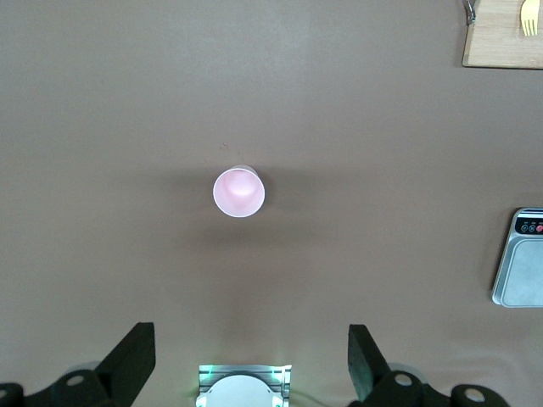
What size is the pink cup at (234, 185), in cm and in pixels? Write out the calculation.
True size ~ 8.4 cm
Opposite edges: (226, 170), (251, 214)
Size in the image = sqrt((251 - 226)**2 + (214 - 170)**2) = 51 px
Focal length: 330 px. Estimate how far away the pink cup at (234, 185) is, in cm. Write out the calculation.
Distance = focal length * true size / size in the image = 330 * 8.4 / 51 = 54.4 cm
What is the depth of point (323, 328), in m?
0.674
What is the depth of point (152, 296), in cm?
63.2
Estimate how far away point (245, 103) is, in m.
0.529
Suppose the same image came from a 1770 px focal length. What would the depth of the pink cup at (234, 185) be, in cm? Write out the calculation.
Distance = focal length * true size / size in the image = 1770 * 8.4 / 51 = 291.5 cm
